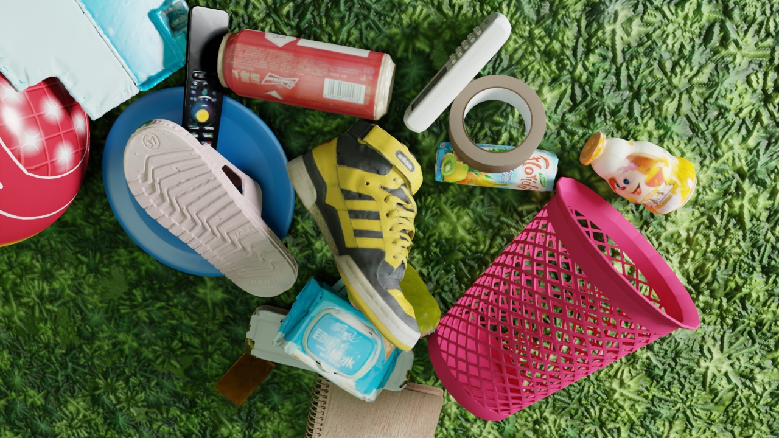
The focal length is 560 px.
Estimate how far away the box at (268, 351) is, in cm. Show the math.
Edges: (249, 327), (411, 370)
True span across the view ≈ 20.9 cm
Span in pixels = √((411 − 249)² + (370 − 327)²) = 168 px
Depth = focal length × true span / span in pixels = 560 × 20.9 / 168 = 69.7 cm
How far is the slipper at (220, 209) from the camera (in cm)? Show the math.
Edges: (128, 139), (297, 274)
True span across the view ≈ 23.4 cm
Span in pixels = √((297 − 128)² + (274 − 139)²) = 216 px
Depth = focal length × true span / span in pixels = 560 × 23.4 / 216 = 60.7 cm
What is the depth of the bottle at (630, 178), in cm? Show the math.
Edges: (584, 144), (690, 197)
True span across the view ≈ 12.1 cm
Span in pixels = √((690 − 584)² + (197 − 144)²) = 119 px
Depth = focal length × true span / span in pixels = 560 × 12.1 / 119 = 56.9 cm
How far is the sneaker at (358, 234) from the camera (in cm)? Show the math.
Edges: (315, 146), (415, 344)
True span across the view ≈ 22.4 cm
Span in pixels = √((415 − 315)² + (344 − 146)²) = 222 px
Depth = focal length × true span / span in pixels = 560 × 22.4 / 222 = 56.5 cm
